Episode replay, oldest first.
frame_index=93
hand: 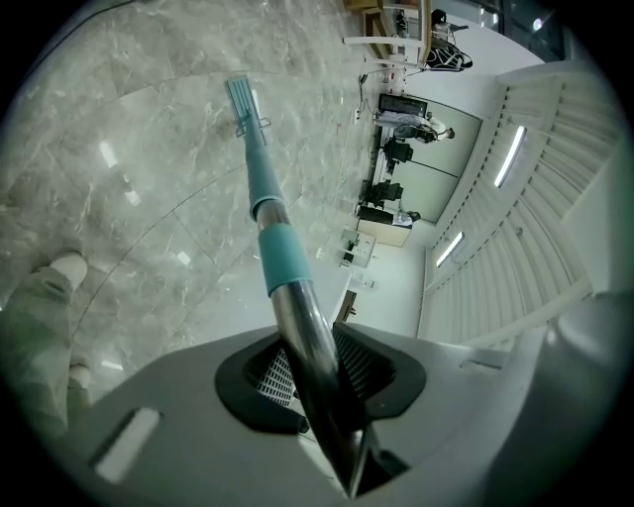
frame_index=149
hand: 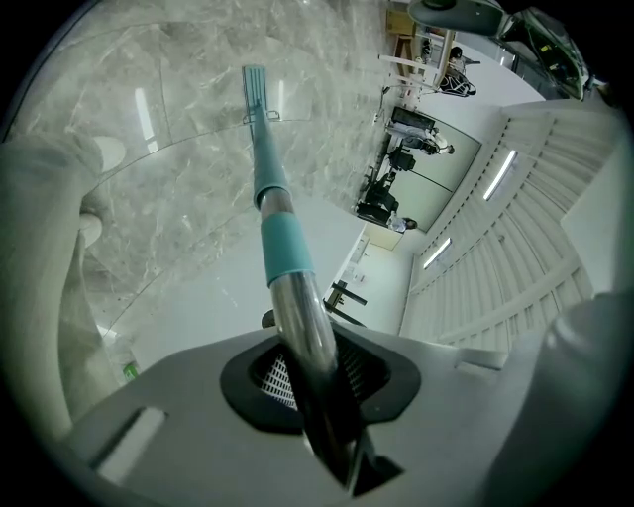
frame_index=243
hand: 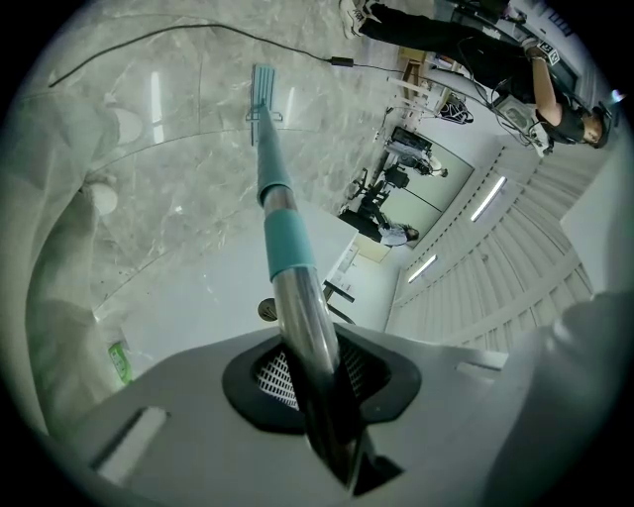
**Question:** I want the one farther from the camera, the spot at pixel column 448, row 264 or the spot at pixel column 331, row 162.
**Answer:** The spot at pixel column 448, row 264 is the farther one.

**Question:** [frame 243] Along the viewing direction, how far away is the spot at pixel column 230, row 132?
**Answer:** About 0.44 meters.

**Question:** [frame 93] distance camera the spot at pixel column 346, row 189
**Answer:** Maybe 2.31 meters.

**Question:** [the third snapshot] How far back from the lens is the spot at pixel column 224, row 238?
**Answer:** The camera is 0.76 meters from the spot at pixel column 224, row 238.

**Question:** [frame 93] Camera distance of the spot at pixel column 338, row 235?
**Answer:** It's about 2.85 meters away.

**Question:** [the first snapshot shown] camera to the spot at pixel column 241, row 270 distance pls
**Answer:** 0.83 meters.

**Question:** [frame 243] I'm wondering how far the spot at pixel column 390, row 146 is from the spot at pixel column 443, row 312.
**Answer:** Roughly 4.01 meters.

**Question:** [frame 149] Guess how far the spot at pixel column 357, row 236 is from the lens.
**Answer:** Roughly 0.99 meters from the viewpoint.

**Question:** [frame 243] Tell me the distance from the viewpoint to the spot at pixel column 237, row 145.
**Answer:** Somewhere near 0.51 meters.

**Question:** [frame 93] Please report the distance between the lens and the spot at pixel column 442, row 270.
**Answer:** About 3.39 meters.

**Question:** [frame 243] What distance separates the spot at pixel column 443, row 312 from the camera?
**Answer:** Estimated at 2.52 meters.

